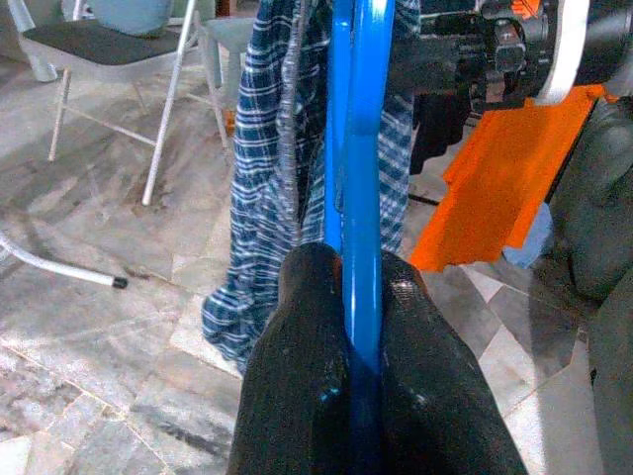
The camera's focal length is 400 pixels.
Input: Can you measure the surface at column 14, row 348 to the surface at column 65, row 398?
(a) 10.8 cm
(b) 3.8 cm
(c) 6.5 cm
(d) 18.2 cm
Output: d
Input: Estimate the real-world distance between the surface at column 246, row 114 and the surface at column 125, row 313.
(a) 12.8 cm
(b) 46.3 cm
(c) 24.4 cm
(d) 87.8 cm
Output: d
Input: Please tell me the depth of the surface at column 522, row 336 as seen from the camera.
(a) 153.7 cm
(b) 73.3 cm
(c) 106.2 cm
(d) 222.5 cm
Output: c
